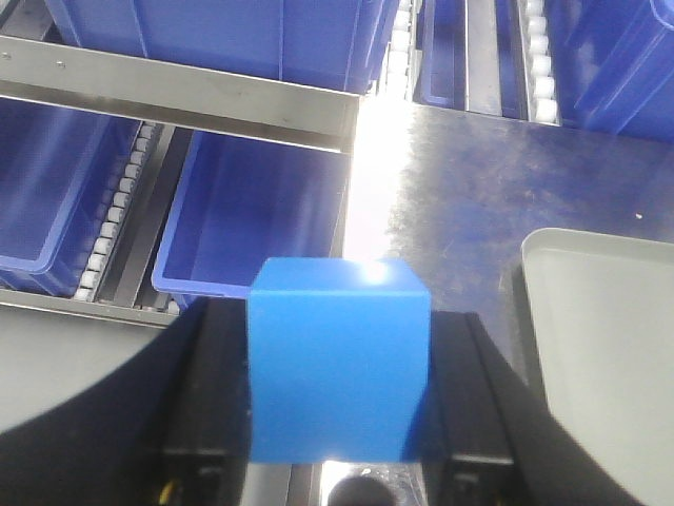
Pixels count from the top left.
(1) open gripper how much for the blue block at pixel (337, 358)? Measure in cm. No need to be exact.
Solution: The blue block at pixel (337, 358) is approximately 3 centimetres in width.
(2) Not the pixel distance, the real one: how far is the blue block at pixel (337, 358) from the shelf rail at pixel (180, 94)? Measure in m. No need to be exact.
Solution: A straight line from the blue block at pixel (337, 358) to the shelf rail at pixel (180, 94) would be 0.51 metres long.
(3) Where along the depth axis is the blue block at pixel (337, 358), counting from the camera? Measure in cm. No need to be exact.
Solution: Seen from the camera, the blue block at pixel (337, 358) lies at a depth of 9 centimetres.
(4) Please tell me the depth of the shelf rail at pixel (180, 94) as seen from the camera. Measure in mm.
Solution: The camera is separated from the shelf rail at pixel (180, 94) by 554 millimetres.
